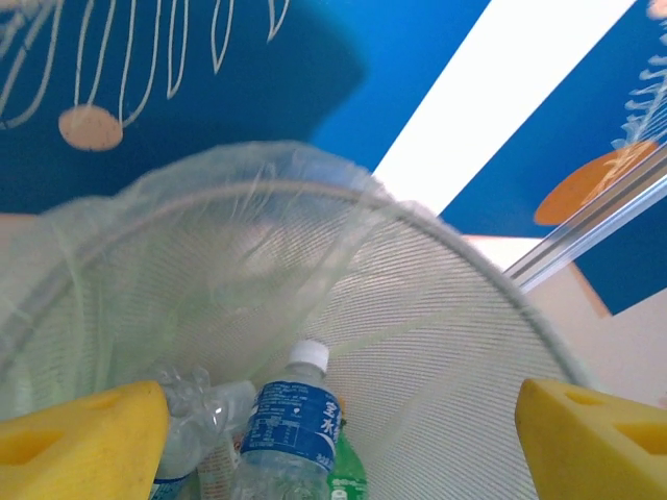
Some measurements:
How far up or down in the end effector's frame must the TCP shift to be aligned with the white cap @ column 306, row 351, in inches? down 5.1
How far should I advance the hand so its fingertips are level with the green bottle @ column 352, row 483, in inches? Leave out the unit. 4.6
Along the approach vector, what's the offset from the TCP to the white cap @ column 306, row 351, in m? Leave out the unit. 0.175
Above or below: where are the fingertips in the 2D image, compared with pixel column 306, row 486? Above.
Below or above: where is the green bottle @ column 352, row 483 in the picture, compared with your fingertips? Below.
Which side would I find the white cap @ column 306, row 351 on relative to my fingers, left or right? left
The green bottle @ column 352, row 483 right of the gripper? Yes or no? Yes.
